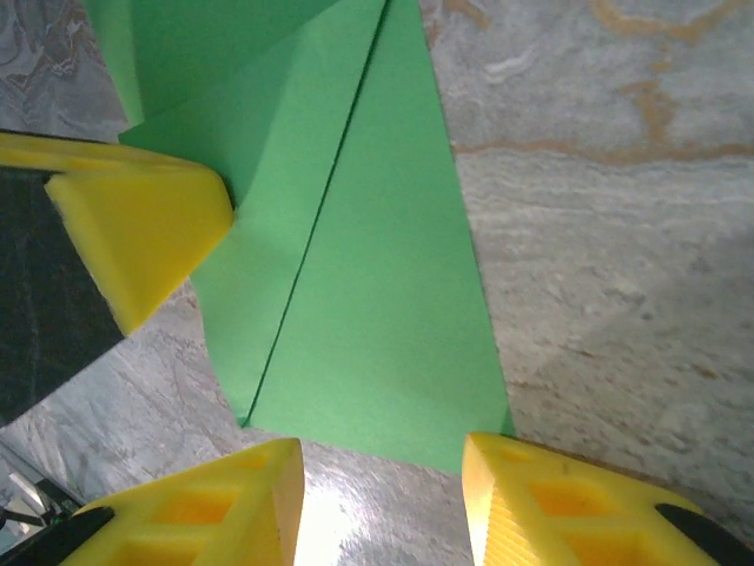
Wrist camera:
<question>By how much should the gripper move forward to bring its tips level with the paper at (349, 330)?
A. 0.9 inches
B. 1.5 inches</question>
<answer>A.</answer>
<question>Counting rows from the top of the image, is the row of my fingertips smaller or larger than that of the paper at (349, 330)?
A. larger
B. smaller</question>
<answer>A.</answer>
